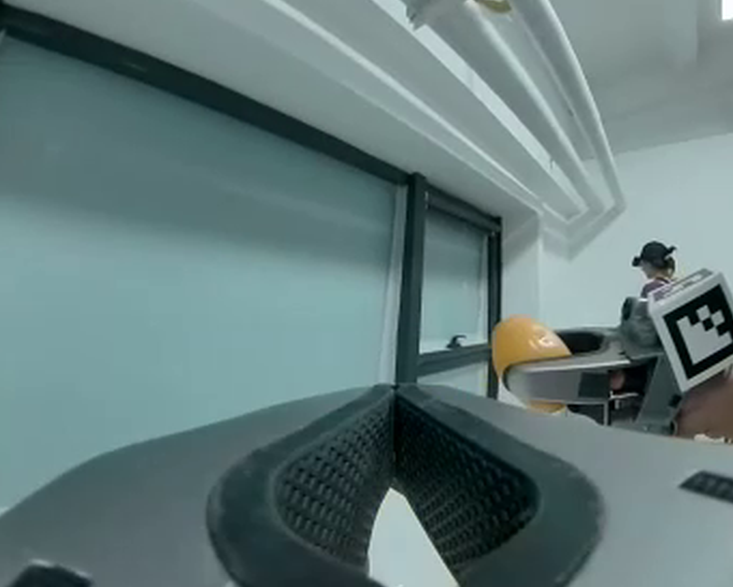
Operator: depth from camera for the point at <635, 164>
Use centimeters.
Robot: ~228.3cm.
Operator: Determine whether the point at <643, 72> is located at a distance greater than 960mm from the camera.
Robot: Yes.
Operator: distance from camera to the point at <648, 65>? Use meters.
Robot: ~1.948m.
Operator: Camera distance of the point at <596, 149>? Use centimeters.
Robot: ~142.6cm.
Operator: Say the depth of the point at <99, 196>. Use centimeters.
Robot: ~73.6cm.
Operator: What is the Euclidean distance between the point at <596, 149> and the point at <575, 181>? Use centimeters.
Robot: ~52.1cm.
